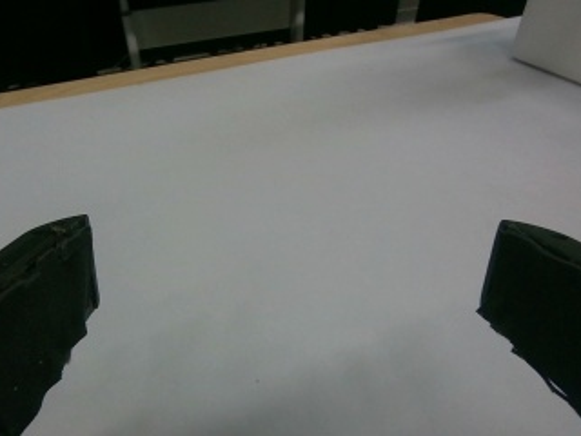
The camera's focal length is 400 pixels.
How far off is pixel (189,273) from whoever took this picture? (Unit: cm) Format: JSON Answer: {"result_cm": 20.2}
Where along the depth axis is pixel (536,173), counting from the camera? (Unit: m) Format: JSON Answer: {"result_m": 0.289}
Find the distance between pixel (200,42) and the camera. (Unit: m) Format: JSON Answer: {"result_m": 1.750}
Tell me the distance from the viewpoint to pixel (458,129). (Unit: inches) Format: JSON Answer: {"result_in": 13.1}
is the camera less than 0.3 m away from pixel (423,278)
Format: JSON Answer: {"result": true}
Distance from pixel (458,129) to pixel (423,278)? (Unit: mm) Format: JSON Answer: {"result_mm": 174}
